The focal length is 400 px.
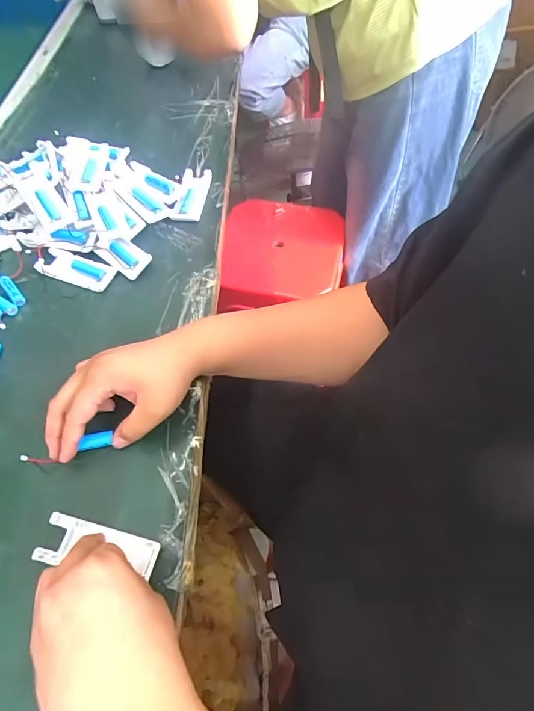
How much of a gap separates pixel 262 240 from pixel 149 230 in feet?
1.343

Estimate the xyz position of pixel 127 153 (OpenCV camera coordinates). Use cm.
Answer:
(-22.6, -32.8, 63.9)

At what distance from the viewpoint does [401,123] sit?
66.5 centimetres

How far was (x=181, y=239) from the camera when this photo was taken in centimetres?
53.2

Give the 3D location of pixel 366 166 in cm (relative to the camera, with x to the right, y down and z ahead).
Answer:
(19.9, -38.0, 79.4)

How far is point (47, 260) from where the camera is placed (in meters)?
0.517

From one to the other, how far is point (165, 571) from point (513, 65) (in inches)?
70.89

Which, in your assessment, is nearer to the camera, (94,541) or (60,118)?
(94,541)

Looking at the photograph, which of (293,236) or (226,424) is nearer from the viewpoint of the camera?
(226,424)

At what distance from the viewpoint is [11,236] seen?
55.0 centimetres

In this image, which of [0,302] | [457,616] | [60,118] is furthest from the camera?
[60,118]

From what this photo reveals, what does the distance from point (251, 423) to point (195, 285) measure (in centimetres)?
20.7

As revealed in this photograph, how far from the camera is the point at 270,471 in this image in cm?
55.2

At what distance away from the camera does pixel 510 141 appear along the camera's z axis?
247 mm

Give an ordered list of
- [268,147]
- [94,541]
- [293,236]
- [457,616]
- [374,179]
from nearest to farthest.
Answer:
[457,616] < [94,541] < [374,179] < [293,236] < [268,147]

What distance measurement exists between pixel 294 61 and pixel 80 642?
1545 millimetres

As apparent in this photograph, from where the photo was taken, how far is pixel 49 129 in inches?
26.46

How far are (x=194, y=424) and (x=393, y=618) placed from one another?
0.242 m

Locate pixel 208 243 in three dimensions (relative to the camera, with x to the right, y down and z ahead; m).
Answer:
(-0.078, -0.150, 0.527)

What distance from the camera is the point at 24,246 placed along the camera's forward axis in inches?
20.70

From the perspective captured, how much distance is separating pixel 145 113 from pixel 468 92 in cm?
54.7

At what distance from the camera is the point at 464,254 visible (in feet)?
0.839

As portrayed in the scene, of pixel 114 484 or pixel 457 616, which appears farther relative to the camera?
pixel 114 484
